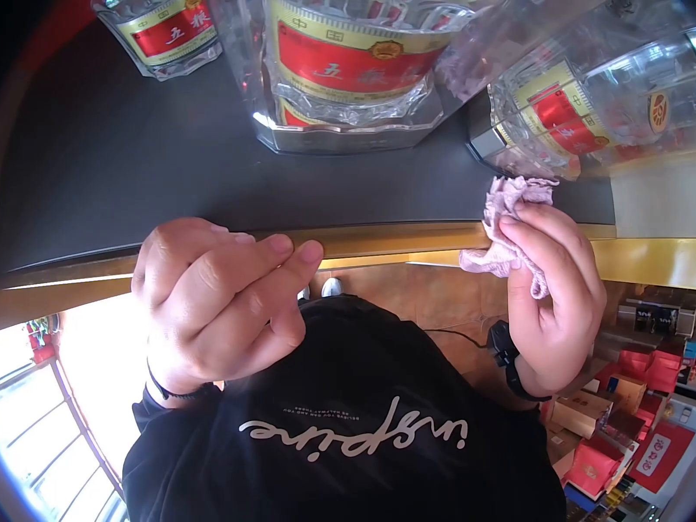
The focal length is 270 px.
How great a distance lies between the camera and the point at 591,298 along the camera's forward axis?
11.9 cm

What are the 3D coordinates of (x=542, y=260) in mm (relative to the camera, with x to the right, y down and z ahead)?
(121, 0, 135)

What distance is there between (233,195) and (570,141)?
210mm

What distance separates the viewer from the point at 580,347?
132mm

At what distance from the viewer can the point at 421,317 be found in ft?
5.19

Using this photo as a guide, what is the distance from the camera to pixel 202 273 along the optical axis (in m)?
0.09

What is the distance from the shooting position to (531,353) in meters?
0.16

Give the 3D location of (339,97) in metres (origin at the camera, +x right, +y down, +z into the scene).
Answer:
(-0.005, -0.073, 0.104)

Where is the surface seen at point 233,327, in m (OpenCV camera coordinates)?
(-0.052, 0.030, 0.111)

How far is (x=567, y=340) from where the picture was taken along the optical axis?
129mm

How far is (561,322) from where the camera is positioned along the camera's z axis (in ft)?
0.43

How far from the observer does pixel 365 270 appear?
149.3cm

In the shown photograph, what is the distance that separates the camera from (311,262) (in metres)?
0.14
